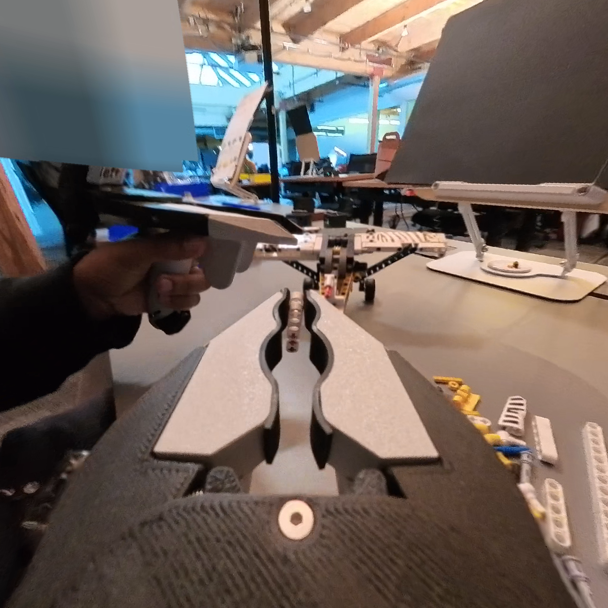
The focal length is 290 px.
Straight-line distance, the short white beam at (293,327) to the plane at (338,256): 21.4cm.
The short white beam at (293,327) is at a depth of 13.6cm.
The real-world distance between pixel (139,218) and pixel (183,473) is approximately 19.1cm.
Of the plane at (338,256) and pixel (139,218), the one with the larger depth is the plane at (338,256).
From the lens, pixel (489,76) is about 46.2cm away.
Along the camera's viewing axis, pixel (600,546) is 14.3cm out.
